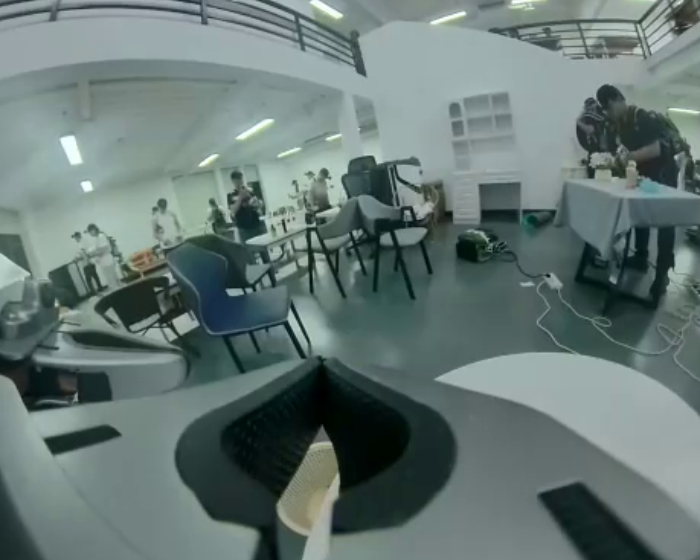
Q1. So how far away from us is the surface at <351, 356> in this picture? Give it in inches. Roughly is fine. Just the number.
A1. 55

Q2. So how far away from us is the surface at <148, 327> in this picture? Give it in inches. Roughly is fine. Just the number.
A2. 47

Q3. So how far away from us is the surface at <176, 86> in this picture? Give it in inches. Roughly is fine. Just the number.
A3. 69

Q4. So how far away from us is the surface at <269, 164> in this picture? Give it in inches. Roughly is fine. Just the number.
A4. 206

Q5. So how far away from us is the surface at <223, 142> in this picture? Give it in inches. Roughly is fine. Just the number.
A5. 160

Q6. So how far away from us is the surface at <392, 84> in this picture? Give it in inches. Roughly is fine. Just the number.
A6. 128

